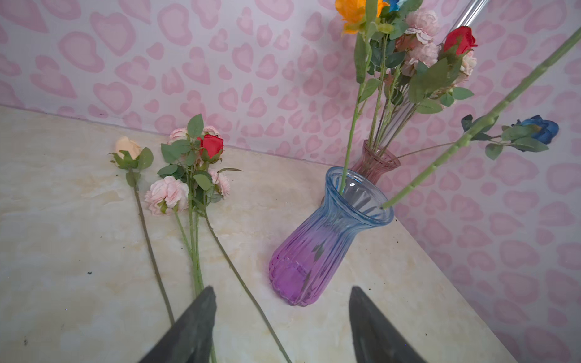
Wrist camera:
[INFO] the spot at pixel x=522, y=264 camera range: 22.6 inches
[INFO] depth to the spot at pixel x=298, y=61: 23.4 inches
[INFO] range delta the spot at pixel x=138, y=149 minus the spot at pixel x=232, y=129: -8.6 inches
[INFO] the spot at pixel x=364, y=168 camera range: 20.0 inches
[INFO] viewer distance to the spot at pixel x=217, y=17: 18.2 inches
